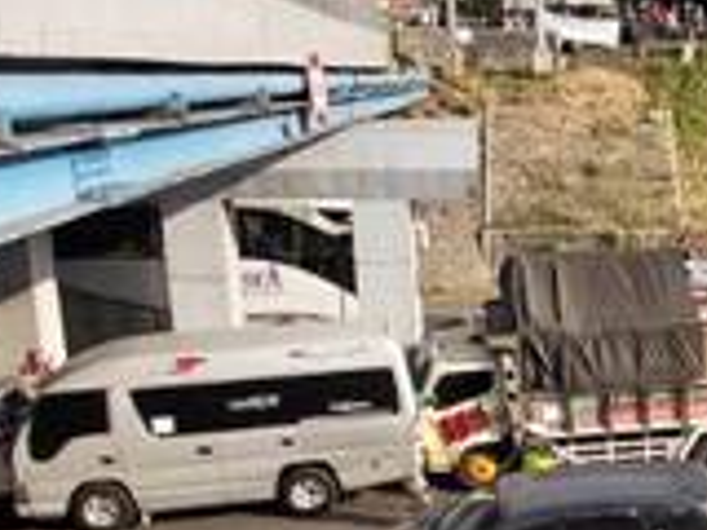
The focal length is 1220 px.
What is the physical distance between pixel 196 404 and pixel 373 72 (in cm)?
1867

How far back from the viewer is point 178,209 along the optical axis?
78.0 feet

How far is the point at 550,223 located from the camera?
3470 centimetres

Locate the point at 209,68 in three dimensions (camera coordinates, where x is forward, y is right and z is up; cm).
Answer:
(1929, -182, 279)

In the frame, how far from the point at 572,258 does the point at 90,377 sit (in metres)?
5.90

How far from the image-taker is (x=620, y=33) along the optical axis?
4566 cm

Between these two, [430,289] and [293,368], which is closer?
[293,368]

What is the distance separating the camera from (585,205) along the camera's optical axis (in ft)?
116

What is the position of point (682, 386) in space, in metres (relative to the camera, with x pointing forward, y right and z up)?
(15.28, 4.21, -1.54)

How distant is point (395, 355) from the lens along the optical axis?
1536cm

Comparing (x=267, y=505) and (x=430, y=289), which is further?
(x=430, y=289)

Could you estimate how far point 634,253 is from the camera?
634 inches

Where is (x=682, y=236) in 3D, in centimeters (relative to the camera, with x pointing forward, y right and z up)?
(3206, 879, 85)

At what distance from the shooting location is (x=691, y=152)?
121 feet

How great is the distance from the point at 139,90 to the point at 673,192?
23.6 m

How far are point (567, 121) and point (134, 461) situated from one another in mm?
24066

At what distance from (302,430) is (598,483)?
15.7 ft

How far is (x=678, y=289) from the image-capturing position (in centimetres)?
1542

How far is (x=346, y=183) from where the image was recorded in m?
24.1

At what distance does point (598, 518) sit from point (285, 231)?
572 inches

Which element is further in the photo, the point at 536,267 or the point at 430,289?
the point at 430,289
